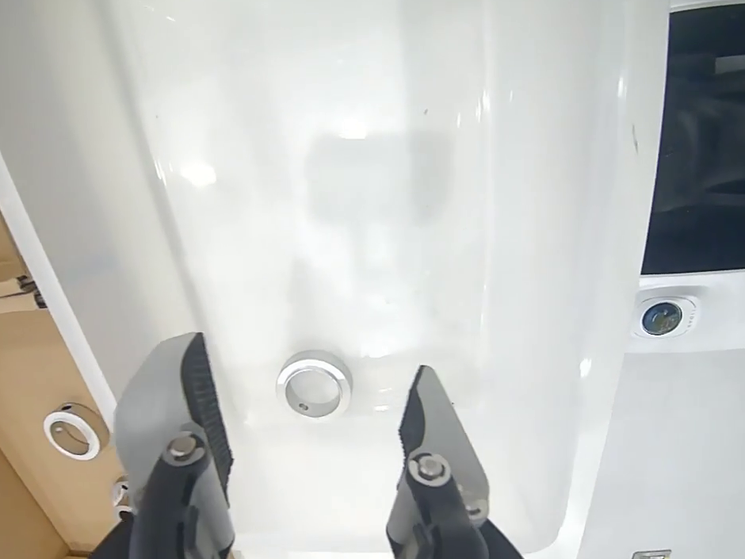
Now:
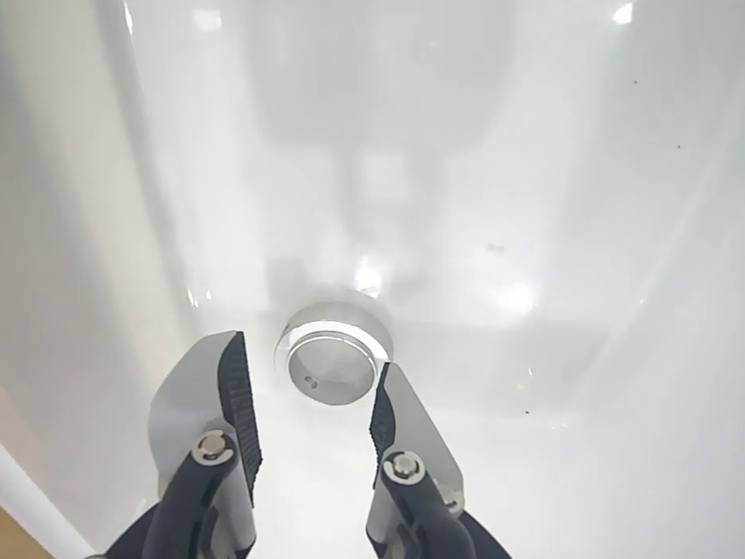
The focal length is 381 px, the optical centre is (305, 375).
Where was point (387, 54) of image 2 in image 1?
[306, 217]
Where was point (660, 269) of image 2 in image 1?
[492, 291]
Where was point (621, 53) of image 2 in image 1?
[418, 192]
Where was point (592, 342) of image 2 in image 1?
[474, 343]
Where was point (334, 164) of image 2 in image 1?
[292, 271]
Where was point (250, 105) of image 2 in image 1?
[243, 251]
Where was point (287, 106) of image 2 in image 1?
[262, 248]
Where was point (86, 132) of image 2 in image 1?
[158, 276]
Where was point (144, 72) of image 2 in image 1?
[188, 243]
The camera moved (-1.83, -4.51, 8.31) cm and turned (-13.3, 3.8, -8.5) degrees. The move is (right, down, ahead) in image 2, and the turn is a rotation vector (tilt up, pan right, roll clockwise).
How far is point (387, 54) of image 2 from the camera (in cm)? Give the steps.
Same point in image 1: (306, 217)
Lens distortion: too large to triangulate
Estimated depth ≈ 9.8 cm
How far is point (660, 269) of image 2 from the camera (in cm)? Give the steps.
Same point in image 1: (492, 291)
Lens distortion: too large to triangulate
Estimated depth ≈ 12.1 cm
